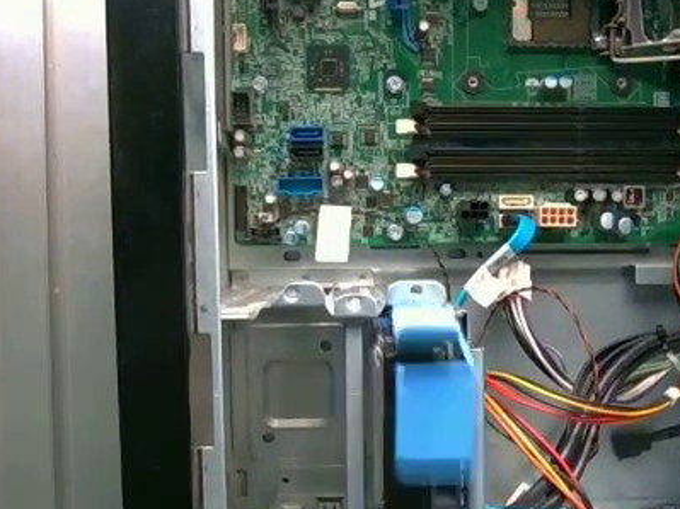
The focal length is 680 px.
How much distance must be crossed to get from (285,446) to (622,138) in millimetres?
233

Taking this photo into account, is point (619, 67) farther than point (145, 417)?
Yes

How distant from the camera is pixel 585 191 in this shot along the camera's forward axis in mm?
329

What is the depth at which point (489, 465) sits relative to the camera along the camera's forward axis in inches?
13.87

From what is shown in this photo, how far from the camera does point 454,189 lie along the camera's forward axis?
1.093ft

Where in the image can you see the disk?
(430, 433)

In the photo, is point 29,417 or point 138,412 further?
point 29,417

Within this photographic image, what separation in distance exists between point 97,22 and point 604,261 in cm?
28.9

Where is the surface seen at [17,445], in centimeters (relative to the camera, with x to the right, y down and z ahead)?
(-17.1, 10.2, 36.1)

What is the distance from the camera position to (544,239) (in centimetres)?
33.6

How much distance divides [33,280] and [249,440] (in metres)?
0.141

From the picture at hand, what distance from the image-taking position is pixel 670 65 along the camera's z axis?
0.331 meters

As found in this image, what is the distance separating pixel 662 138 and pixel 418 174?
0.404 ft

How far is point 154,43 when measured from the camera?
0.588 ft

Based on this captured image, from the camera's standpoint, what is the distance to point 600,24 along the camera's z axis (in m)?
0.331

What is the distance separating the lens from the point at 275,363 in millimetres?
353

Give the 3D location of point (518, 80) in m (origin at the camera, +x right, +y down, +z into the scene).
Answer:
(0.089, -0.086, 0.333)

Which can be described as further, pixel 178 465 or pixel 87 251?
pixel 87 251
